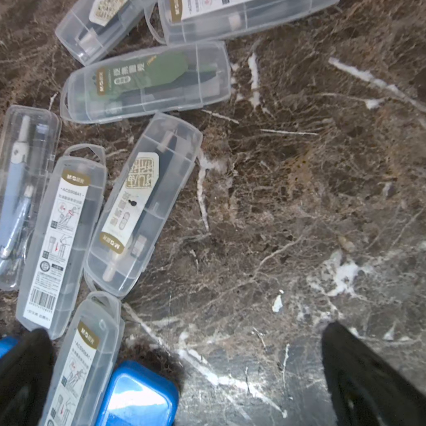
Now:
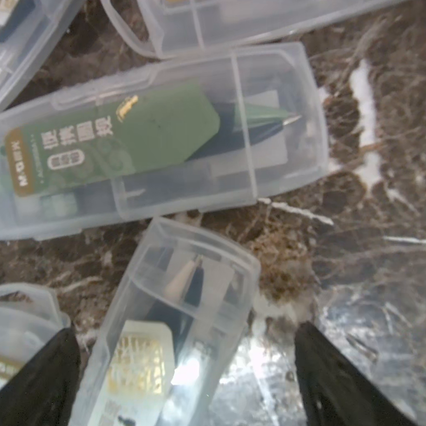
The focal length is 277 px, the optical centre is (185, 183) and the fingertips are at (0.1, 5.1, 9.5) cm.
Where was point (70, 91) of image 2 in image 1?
[128, 54]
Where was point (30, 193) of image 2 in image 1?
[104, 94]
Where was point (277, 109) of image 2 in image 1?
[212, 65]
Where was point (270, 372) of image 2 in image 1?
[205, 198]
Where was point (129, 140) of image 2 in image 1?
[150, 73]
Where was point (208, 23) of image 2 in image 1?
[187, 30]
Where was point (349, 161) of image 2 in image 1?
[246, 95]
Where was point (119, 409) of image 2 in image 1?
[129, 196]
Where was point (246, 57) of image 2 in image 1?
[201, 44]
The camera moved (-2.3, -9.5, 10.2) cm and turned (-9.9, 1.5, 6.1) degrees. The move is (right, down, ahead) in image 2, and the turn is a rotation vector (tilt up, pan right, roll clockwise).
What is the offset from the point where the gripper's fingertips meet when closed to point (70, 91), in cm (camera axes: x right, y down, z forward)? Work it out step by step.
In image 1: (128, 54)
Lens distortion: small, but non-square pixels can throw off triangulation
Depth by eye ≈ 9.1 cm
Right of the camera ≈ -3.8 cm
Down from the camera ≈ -2.8 cm
From the fingertips = (right, down, depth) - fingertips = (-3.8, -2.8, 9.1) - (0.1, 5.1, 9.5) = (-3.9, -7.9, -0.4) cm
Between the fingers? no
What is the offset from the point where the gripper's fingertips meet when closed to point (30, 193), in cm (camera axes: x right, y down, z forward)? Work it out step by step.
In image 1: (104, 94)
Lens distortion: small, but non-square pixels can throw off triangulation
Depth by eye ≈ 9.8 cm
Right of the camera = (x - centre x) × depth / focal length = (30 - 185) × 9.8 / 277 = -5.5 cm
Down from the camera = (y - centre y) × depth / focal length = (193 - 183) × 9.8 / 277 = 0.4 cm
From the fingertips = (right, down, depth) - fingertips = (-5.5, 0.4, 9.8) - (0.1, 5.1, 9.5) = (-5.6, -4.7, 0.3) cm
Between the fingers? no
